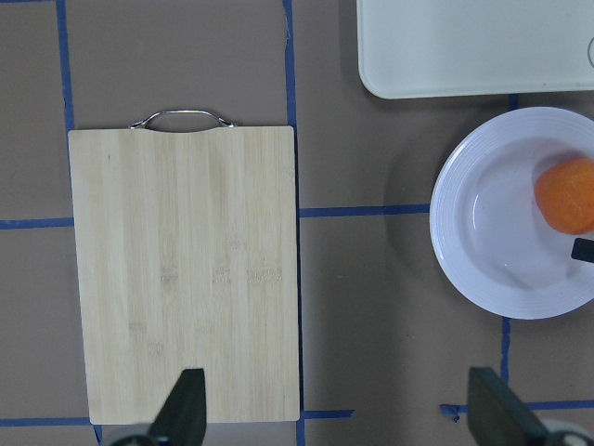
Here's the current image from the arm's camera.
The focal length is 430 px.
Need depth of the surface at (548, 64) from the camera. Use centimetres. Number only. 46.0
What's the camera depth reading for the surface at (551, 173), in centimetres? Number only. 44.2
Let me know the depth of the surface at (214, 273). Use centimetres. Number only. 47.2
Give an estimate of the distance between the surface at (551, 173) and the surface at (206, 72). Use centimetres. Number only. 37.6
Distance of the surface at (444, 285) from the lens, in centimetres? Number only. 49.0
